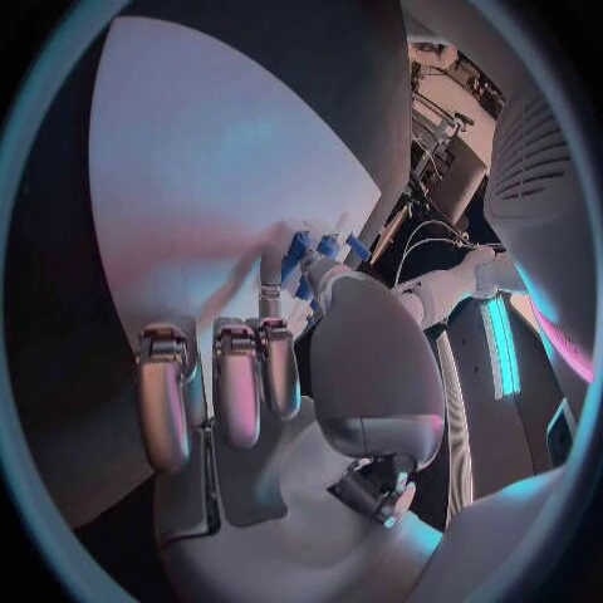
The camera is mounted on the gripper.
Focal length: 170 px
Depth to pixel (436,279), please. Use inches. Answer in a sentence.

The camera is separated from pixel (436,279) by 14.4 inches.

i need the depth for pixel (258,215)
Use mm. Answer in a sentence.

The camera sees pixel (258,215) at a depth of 104 millimeters.

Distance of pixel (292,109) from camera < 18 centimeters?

Yes.

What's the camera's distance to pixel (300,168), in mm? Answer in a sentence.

The camera sees pixel (300,168) at a depth of 108 millimeters.

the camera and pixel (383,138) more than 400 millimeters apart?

No.

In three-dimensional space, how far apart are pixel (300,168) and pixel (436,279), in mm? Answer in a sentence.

The segment joining pixel (300,168) and pixel (436,279) has a length of 455 millimeters.

